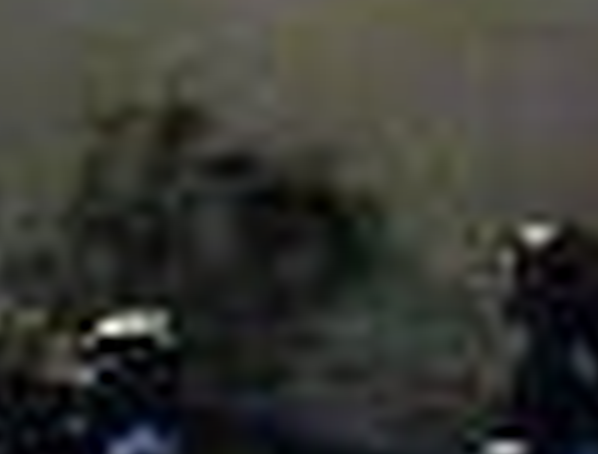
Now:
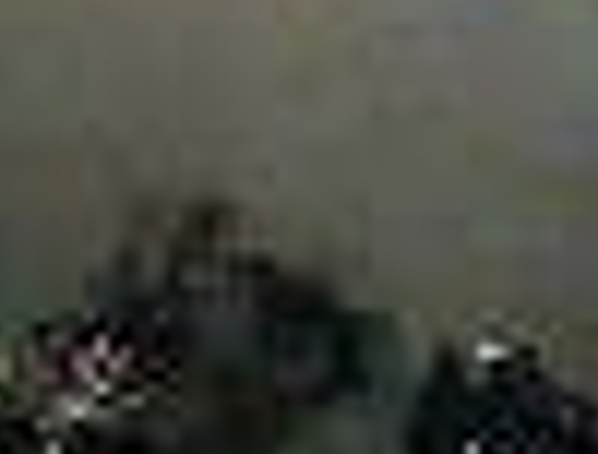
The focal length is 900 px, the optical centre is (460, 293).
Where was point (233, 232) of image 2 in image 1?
[204, 134]
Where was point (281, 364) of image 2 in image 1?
[275, 259]
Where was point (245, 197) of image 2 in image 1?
[214, 96]
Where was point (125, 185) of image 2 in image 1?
[81, 103]
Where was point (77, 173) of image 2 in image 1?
[28, 101]
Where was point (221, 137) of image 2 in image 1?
[181, 40]
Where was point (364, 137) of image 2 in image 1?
[339, 16]
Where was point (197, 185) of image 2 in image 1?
[160, 91]
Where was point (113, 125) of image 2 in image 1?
[60, 43]
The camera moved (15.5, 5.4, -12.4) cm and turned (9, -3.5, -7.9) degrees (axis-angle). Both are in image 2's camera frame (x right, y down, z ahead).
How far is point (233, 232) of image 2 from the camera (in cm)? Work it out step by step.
Match in image 1: (204, 134)
Lens distortion: too large to triangulate
Depth ≈ 243.4 cm
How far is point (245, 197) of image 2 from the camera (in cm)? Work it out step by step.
Match in image 1: (214, 96)
Lens distortion: too large to triangulate
Depth ≈ 237.6 cm
